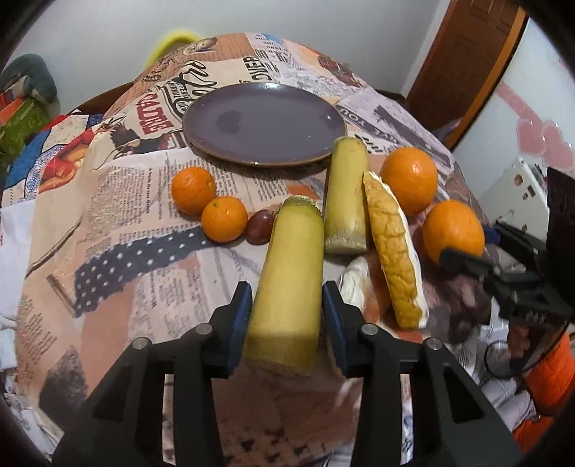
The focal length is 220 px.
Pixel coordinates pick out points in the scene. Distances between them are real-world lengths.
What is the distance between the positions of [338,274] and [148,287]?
13.3cm

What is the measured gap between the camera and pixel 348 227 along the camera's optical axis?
0.14 metres

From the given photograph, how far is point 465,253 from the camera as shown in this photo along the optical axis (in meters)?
0.12

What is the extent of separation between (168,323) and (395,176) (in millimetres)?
203

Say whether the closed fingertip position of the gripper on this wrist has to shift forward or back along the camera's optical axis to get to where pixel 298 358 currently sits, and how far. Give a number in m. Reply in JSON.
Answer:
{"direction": "back", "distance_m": 0.041}

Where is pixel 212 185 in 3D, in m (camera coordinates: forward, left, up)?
(0.158, 0.057, 0.035)

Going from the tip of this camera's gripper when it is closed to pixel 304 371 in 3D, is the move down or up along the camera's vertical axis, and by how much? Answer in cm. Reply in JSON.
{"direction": "down", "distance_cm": 3.3}

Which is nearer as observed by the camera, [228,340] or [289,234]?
[228,340]

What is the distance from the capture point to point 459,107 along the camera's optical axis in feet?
4.19

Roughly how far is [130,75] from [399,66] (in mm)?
2245

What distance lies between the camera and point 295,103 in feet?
0.89

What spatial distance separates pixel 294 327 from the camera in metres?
0.10

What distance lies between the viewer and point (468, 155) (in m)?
0.94

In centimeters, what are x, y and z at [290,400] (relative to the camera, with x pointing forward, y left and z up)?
(10.2, -0.1, -9.8)

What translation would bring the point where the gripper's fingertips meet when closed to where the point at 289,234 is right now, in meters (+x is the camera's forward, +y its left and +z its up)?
(0.001, -0.001, 0.033)

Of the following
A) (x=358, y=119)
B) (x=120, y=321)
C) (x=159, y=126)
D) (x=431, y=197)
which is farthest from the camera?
(x=358, y=119)

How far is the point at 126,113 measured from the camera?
0.25 m

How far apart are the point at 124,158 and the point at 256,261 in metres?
0.17

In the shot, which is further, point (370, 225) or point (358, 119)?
point (358, 119)

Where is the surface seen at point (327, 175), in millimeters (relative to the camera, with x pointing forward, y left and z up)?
(214, -39, 56)

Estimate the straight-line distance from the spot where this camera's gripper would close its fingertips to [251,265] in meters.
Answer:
0.03

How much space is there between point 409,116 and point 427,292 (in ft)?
1.29

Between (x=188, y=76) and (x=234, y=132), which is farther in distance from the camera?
(x=188, y=76)

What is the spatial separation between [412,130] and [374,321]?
0.37 m

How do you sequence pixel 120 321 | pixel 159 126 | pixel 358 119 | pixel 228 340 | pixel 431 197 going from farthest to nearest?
pixel 358 119, pixel 159 126, pixel 431 197, pixel 120 321, pixel 228 340

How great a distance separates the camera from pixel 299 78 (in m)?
0.39

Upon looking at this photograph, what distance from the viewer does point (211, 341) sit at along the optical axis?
7.1 cm
